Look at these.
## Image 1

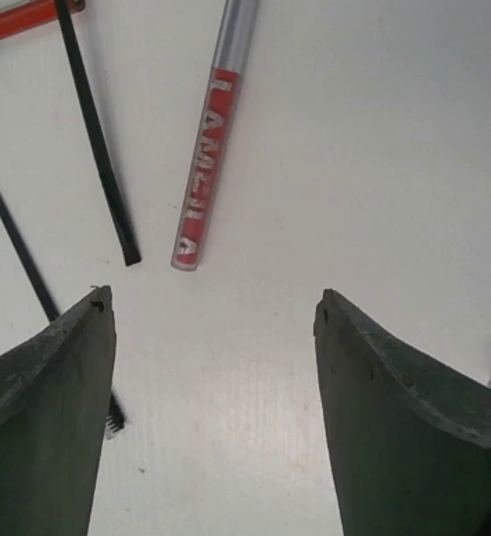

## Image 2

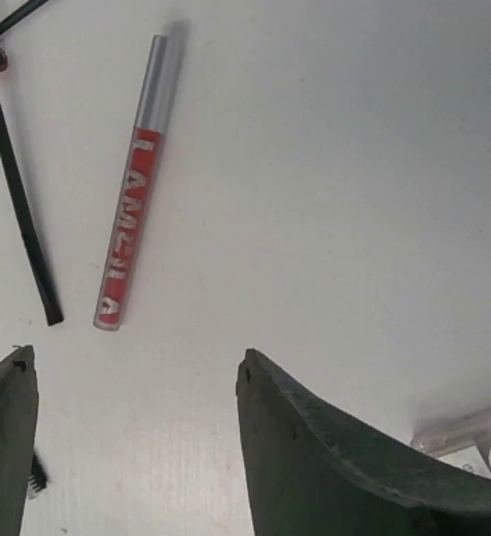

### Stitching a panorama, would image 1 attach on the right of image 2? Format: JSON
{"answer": "no"}

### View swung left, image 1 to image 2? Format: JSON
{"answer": "no"}

